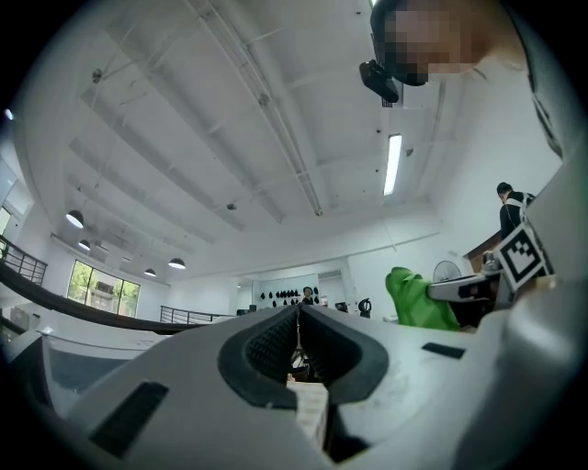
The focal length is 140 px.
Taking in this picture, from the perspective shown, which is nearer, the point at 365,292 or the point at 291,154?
the point at 291,154

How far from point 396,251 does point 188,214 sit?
5521 millimetres

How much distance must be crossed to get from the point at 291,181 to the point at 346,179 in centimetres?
119.1

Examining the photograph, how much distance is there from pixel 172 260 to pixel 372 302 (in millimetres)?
5231

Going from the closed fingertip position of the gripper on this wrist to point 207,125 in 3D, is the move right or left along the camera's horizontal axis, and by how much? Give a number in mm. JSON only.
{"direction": "left", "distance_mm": 1457}

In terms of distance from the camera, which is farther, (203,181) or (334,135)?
(203,181)

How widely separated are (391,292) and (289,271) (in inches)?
184.00

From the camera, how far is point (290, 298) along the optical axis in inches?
193.33

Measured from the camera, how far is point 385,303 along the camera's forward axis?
2.320 m

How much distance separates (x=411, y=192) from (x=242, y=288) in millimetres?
6570

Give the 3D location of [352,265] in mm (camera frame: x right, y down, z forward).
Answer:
(1263, 679, 2882)

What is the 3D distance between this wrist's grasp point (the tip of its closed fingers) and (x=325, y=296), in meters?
5.456

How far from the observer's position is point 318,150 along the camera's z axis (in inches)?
87.34

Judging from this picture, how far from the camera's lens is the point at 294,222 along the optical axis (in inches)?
152.74

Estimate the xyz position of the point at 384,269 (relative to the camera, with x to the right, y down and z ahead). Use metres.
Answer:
(1.905, 0.734, 2.604)

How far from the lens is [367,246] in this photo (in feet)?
9.478

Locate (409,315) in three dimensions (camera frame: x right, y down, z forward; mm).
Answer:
(194, 137, 175)

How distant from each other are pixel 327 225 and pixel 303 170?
159.4cm

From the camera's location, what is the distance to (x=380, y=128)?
1.739m

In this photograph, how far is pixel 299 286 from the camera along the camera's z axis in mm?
5003

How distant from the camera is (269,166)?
8.372 ft

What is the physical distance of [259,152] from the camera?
226.9 cm

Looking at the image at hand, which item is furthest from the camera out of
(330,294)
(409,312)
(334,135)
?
(330,294)

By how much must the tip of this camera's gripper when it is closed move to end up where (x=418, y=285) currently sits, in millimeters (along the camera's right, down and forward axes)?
(207, 34, 75)

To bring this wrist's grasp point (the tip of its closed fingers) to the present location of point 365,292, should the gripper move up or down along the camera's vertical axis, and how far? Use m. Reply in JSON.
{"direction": "down", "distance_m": 1.141}

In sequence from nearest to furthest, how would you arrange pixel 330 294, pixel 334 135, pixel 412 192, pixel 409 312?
pixel 409 312, pixel 334 135, pixel 412 192, pixel 330 294

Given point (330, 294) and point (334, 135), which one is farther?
point (330, 294)
